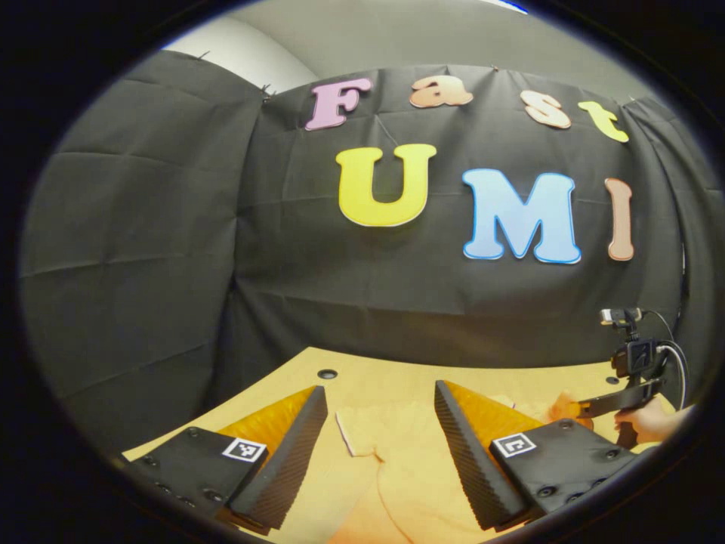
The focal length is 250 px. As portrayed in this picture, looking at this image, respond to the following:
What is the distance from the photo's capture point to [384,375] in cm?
65.6

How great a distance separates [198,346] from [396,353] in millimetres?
805

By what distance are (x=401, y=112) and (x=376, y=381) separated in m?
1.157

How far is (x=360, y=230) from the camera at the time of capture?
0.847 meters

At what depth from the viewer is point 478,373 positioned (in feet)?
2.061

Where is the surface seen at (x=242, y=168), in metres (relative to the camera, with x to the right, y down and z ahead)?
(-0.660, -0.642, 1.091)

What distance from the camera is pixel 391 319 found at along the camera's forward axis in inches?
31.43

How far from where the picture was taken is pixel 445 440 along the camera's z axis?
1.148ft

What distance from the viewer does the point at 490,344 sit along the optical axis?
2.220 ft

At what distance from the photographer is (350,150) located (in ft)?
2.852

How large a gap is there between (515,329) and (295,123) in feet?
4.655

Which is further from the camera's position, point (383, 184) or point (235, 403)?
point (383, 184)

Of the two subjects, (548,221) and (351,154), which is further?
(351,154)

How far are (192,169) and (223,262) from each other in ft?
1.710

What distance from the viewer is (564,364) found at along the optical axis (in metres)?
0.582

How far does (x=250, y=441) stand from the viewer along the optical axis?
0.069 m

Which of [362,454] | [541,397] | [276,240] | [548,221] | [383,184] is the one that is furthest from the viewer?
[276,240]

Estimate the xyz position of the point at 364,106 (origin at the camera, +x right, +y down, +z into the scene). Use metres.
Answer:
(-0.007, -0.866, 0.871)

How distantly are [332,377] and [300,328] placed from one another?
0.343 m

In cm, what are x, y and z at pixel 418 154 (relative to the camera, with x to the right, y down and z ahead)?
(20.1, -49.7, 78.3)

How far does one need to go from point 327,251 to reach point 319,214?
0.176 metres

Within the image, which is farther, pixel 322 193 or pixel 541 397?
pixel 322 193

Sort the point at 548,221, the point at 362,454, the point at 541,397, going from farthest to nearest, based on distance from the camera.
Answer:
the point at 548,221 → the point at 541,397 → the point at 362,454
